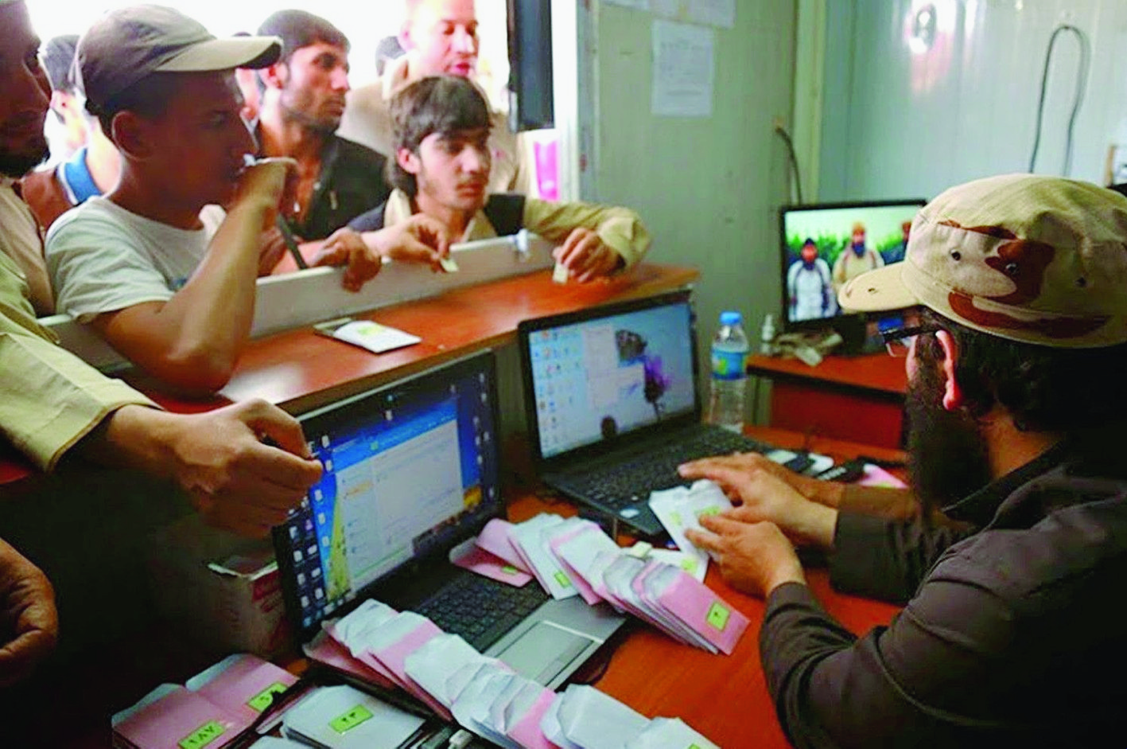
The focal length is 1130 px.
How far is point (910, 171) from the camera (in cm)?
283.8
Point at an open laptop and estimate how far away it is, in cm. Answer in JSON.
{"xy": [419, 518], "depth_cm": 148.3}
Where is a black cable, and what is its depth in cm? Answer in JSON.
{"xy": [1075, 100], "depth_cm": 252.9}
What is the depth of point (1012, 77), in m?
2.62
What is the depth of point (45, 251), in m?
1.39
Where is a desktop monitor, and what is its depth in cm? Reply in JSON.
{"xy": [837, 259], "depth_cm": 229.1}
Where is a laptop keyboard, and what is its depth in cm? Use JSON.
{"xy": [654, 468], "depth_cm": 176.8}
